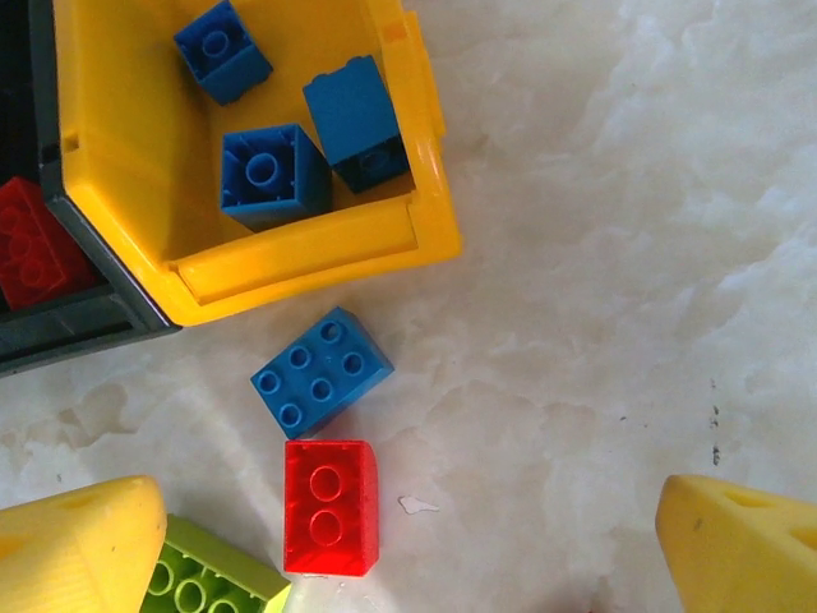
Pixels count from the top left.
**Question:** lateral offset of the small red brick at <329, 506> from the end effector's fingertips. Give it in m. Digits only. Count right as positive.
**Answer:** -0.030

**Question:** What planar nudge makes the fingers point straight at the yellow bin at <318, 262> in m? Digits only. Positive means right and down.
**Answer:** [-0.034, -0.007]

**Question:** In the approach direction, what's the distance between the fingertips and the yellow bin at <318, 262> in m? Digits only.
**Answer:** 0.109

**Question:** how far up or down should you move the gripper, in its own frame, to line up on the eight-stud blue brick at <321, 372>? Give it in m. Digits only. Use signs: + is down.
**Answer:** +0.035

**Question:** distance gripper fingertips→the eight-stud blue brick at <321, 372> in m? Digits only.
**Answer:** 0.111

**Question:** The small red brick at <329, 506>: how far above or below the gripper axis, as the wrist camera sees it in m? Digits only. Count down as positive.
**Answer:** +0.076

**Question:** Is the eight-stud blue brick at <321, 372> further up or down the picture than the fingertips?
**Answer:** up

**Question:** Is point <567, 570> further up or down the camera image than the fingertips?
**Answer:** down

